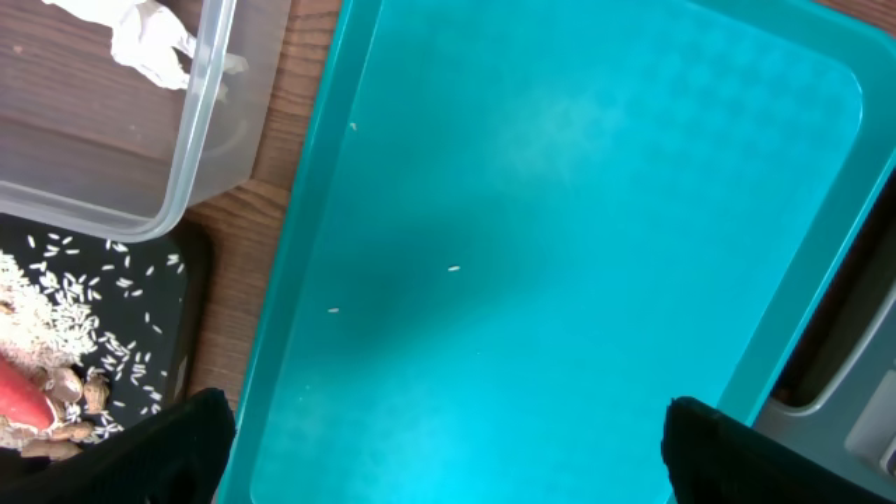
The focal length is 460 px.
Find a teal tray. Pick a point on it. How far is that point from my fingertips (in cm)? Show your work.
Where the fingertips would meet: at (444, 414), depth ~ 9.5 cm
Teal tray: at (613, 153), depth ~ 25.2 cm
Forward = object depth - fingertip depth = 25.2 - 9.5 = 15.7 cm
Right of the fingertips ~ 9.3 cm
Down from the fingertips ~ -8.9 cm
Distance = sqrt(forward**2 + right**2 + down**2) = sqrt(15.7**2 + 9.3**2 + (-8.9)**2) = 20.3 cm
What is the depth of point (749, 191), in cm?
25.9
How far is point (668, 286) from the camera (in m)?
0.271
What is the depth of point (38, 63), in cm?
23.4
